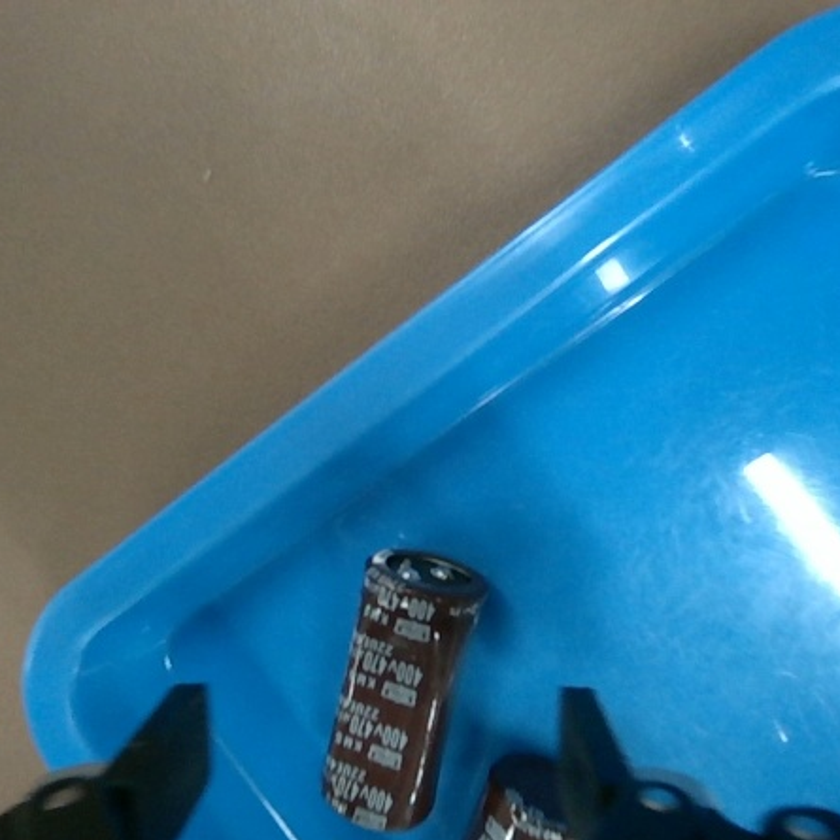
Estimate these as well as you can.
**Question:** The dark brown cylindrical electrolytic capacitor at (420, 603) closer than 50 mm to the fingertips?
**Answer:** yes

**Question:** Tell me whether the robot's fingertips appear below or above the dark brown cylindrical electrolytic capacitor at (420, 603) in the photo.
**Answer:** below

